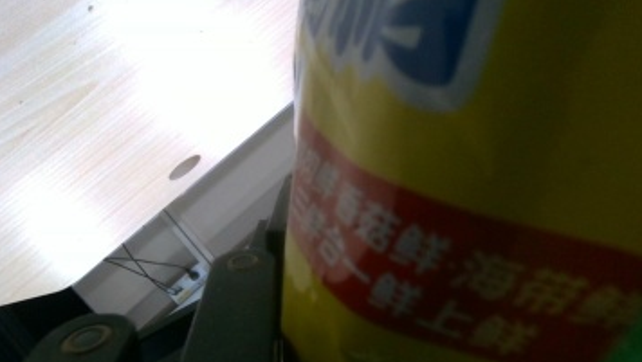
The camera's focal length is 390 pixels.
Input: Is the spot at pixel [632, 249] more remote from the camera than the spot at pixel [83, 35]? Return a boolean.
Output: False
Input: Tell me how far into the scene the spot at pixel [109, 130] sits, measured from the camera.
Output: 11.6 inches.
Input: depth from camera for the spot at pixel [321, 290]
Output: 2.5 inches.
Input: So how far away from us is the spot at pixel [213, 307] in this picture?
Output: 2.8 inches.
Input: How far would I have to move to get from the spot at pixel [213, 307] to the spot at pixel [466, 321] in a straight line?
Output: 1.7 inches.
